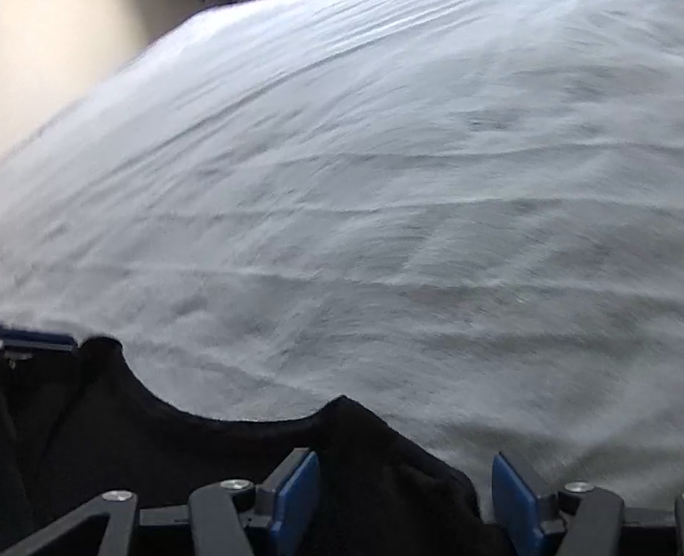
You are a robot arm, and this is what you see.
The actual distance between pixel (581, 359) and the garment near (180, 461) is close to 5.7 inches.
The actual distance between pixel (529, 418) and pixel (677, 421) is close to 1.9 inches.
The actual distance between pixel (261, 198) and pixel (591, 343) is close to 9.7 inches.
